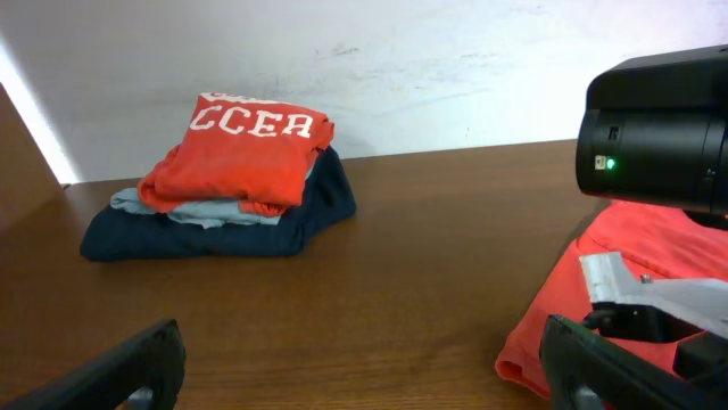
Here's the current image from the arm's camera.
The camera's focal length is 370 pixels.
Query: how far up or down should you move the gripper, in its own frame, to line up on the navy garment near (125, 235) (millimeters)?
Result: Down 138 mm
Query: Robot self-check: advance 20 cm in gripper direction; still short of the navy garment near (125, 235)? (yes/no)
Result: Yes
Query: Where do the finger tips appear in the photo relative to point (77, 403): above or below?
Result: Above
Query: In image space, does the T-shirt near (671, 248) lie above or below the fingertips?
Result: Above
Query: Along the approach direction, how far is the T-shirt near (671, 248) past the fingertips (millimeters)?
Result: 230 mm
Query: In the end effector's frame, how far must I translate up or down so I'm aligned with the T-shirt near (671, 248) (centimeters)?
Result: Down 12.2 cm
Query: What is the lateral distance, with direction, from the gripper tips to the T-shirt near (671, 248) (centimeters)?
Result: Right 29.8 cm
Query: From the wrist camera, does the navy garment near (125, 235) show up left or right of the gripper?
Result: Left
